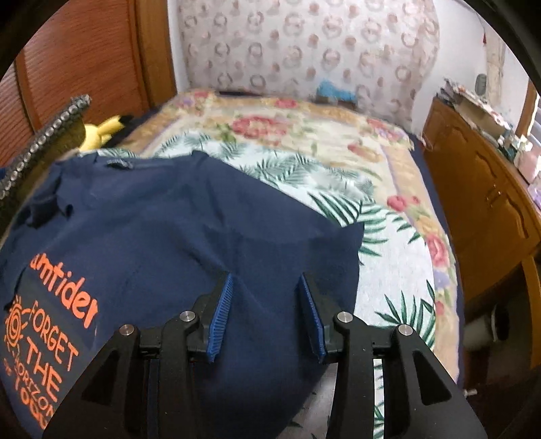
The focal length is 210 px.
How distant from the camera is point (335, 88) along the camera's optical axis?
137.1 cm

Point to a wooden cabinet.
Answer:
(490,209)

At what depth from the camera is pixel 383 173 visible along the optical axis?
649 millimetres

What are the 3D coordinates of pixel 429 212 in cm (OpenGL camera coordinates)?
(55.3, 4.1, -53.6)

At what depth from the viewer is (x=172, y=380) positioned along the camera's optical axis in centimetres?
4.4

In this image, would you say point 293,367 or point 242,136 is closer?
point 293,367

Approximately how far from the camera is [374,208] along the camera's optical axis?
0.170 metres

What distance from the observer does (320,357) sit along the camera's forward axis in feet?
0.203

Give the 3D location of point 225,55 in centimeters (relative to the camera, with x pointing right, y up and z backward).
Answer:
(-34.6, 151.0, -139.2)

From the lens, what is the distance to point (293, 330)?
98 millimetres

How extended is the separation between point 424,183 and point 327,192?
29.78 inches

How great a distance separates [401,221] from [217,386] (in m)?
0.188

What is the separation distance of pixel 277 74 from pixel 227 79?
47.8 cm

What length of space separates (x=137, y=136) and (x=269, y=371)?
995 mm

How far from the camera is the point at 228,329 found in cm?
9.8

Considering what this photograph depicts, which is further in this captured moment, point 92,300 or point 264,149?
point 264,149

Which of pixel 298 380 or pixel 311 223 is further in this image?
pixel 311 223

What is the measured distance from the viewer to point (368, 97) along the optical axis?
133.6cm
